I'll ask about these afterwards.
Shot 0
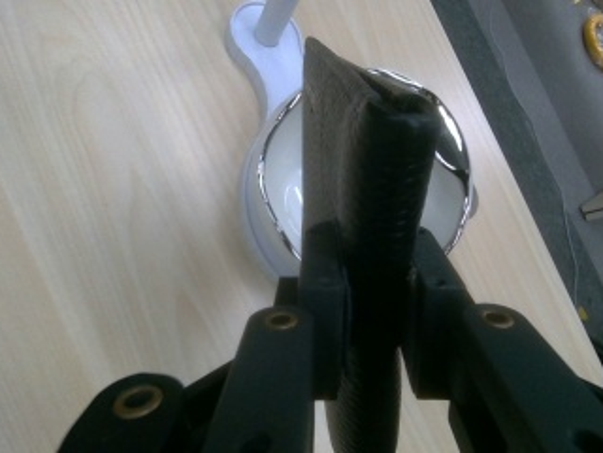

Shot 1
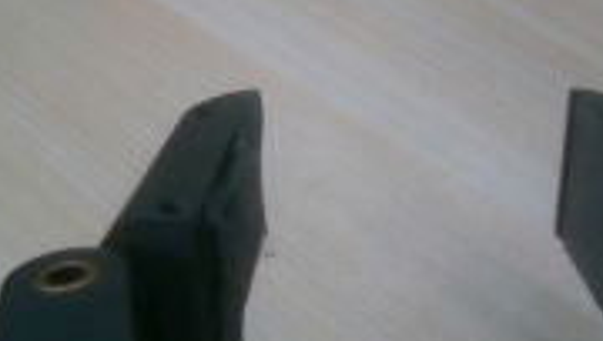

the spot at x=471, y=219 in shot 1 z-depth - 14.5 centimeters
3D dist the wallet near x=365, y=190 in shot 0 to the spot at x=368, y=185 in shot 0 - 0.1 centimeters
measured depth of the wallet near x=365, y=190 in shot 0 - 7.4 centimeters
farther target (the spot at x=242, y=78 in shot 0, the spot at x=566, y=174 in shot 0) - The spot at x=566, y=174 in shot 0
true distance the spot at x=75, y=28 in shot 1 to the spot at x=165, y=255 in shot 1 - 14.9 centimeters
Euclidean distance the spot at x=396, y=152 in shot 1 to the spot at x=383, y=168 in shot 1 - 0.5 centimeters
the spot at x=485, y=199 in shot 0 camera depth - 39.4 centimeters
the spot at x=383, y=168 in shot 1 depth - 15.6 centimeters
